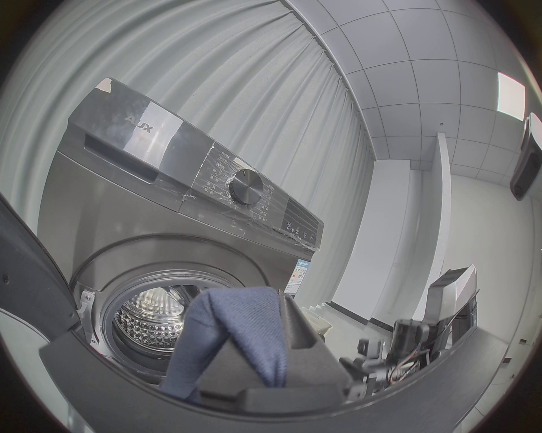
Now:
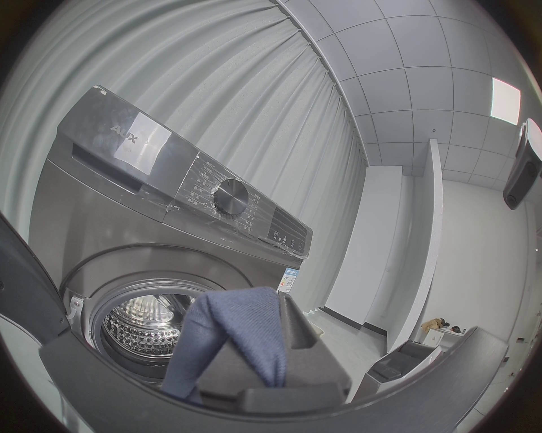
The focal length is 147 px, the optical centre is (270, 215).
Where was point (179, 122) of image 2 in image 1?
[189, 115]
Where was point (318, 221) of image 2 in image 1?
[326, 215]
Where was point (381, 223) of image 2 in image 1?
[389, 217]
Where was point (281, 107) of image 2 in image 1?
[288, 101]
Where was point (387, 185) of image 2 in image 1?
[395, 180]
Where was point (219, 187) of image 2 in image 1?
[235, 177]
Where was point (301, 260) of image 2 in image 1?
[312, 251]
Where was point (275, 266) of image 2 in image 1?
[287, 257]
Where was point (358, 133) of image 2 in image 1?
[365, 126]
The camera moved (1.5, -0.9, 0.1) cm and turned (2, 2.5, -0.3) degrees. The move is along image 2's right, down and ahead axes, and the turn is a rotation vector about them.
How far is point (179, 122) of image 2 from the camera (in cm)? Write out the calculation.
Same point in image 1: (189, 115)
Lens distortion: too large to triangulate
Depth by eye ≈ 55.2 cm
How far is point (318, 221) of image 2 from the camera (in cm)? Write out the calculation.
Same point in image 1: (326, 215)
Lens distortion: small
With the camera's turn undone = (326, 215) rotated by (-2, -2.5, 0.3) degrees = (319, 220)
Disparity in x = 319 - 318 = 1 px, too small to triangulate
Depth by eye ≈ 145.9 cm
